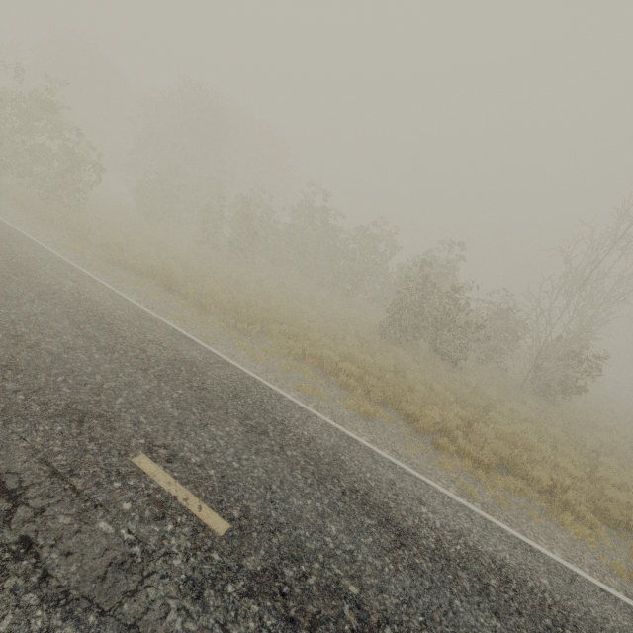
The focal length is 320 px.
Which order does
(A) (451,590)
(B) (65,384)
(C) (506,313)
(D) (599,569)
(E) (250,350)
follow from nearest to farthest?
(A) (451,590) → (B) (65,384) → (D) (599,569) → (E) (250,350) → (C) (506,313)

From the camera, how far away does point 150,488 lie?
3727 mm

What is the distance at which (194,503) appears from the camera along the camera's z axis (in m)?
3.75

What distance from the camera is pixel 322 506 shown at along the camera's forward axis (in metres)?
4.46

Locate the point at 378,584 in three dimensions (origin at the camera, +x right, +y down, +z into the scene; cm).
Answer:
(72, 312, 369)

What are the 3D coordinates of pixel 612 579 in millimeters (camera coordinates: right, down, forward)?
(5447, 4829, 5820)

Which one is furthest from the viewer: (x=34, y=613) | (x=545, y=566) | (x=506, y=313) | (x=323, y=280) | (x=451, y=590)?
(x=323, y=280)

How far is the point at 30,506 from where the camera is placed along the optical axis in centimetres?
308

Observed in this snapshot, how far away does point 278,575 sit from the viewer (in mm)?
3346

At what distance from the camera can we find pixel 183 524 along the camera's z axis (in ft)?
11.4

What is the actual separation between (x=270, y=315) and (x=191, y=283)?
4.39 meters

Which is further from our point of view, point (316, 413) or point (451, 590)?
point (316, 413)

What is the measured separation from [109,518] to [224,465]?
1.48 metres

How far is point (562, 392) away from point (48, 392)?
70.8 ft

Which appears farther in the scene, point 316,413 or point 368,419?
point 368,419

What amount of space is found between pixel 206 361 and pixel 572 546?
8.47m

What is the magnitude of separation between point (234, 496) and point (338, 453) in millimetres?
2338

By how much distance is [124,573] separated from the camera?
287cm

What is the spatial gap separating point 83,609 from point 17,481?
1.55 meters

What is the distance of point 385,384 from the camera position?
995 centimetres

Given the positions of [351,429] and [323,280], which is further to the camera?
[323,280]

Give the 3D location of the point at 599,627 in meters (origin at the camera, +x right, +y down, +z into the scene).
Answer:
(3.93, 4.31, 4.39)

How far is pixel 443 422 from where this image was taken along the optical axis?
30.6 feet
